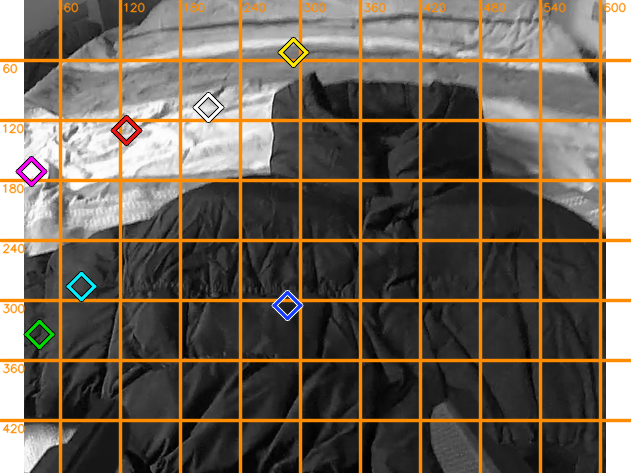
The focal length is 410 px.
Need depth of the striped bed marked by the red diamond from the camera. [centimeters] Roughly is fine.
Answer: 69 cm.
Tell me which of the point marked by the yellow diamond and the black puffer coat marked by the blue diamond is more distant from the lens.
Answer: The point marked by the yellow diamond.
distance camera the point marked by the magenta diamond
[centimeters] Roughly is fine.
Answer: 60 cm.
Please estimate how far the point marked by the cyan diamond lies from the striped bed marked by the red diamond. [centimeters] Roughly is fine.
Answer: 45 cm.
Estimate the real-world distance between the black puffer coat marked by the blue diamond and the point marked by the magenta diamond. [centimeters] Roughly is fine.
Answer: 58 cm.
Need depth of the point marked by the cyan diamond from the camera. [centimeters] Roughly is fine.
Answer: 35 cm.
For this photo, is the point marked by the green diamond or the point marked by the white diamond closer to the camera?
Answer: The point marked by the green diamond.
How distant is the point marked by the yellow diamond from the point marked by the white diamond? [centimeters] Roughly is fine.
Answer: 36 cm.
